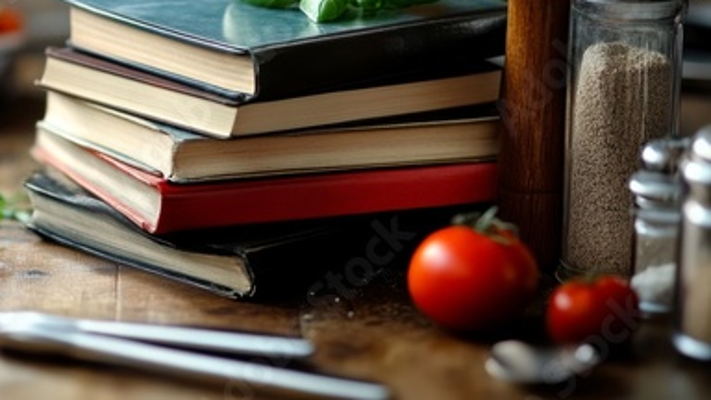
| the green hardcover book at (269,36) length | 19.8 cm |
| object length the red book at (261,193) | 21.2 cm |
